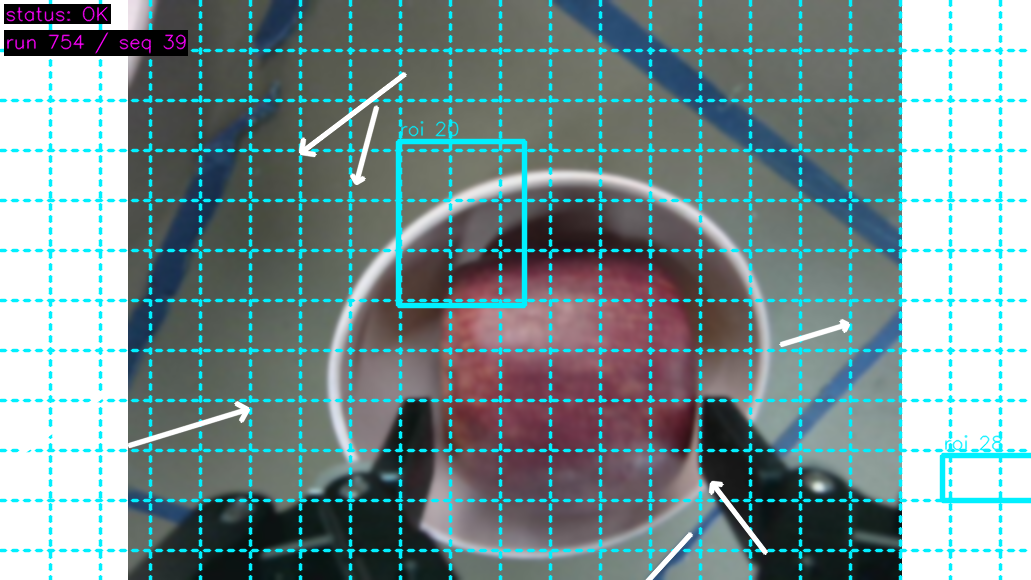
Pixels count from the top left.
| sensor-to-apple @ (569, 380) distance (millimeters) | 139 |
